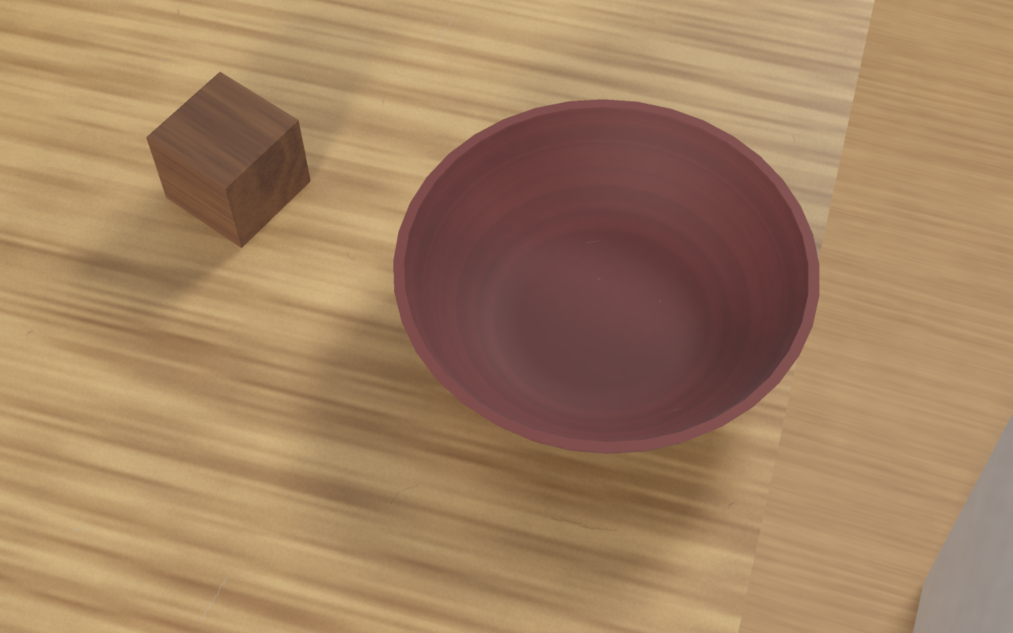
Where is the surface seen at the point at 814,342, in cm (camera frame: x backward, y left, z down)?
(-137.6, -27.0, 2.3)

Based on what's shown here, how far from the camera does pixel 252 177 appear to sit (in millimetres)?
459

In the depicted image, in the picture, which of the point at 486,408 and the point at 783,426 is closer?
the point at 486,408

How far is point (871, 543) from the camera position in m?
1.273

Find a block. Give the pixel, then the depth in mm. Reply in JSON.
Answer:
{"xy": [230, 158], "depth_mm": 454}

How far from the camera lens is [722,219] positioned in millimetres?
461

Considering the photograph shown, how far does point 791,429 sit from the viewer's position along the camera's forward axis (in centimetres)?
133.0

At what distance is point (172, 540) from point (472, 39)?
7.74 inches

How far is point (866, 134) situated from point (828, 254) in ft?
0.483

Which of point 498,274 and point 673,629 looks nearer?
point 673,629

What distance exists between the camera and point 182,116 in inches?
18.23

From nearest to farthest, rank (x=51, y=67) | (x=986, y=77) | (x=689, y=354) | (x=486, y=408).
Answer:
1. (x=486, y=408)
2. (x=689, y=354)
3. (x=51, y=67)
4. (x=986, y=77)

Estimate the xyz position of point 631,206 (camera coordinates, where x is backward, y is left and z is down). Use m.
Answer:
(-0.472, -0.038, -0.033)

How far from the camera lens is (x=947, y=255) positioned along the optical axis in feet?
4.668

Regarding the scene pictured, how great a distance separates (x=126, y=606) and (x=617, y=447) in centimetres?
13.6

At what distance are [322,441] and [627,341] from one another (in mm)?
91

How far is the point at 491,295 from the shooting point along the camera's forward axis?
1.507ft

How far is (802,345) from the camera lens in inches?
16.42
